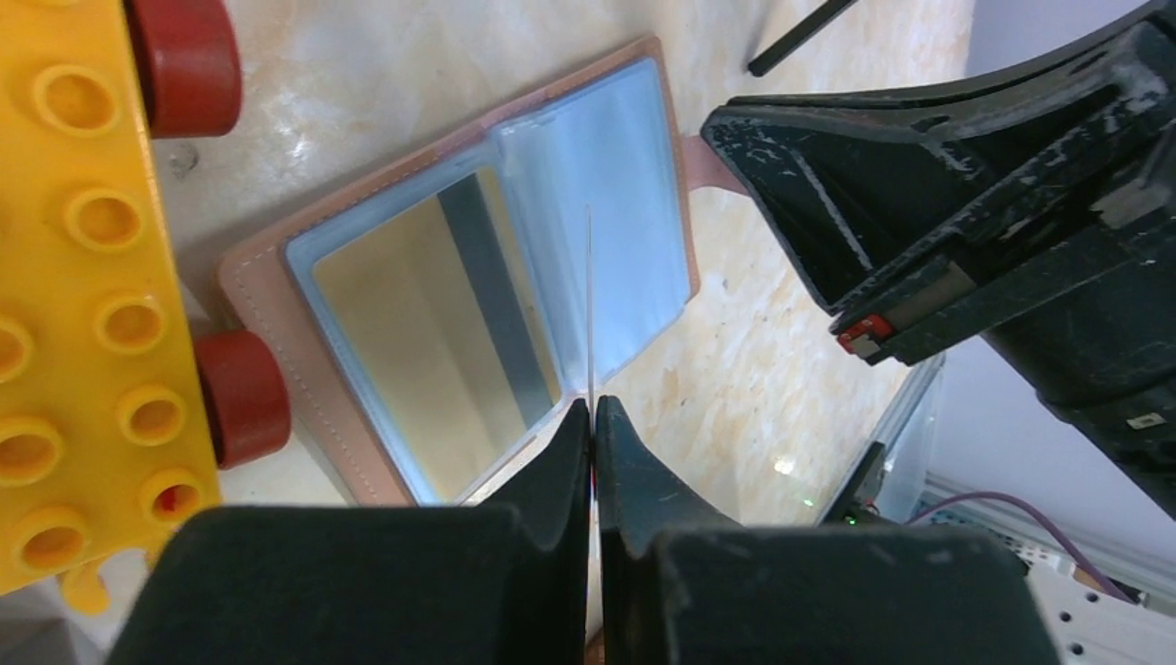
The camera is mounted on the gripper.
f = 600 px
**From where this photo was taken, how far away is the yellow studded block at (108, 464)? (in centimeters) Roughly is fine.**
9 cm.

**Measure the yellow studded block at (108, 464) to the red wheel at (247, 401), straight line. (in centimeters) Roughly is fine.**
2 cm.

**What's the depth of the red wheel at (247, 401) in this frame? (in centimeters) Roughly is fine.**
11 cm.

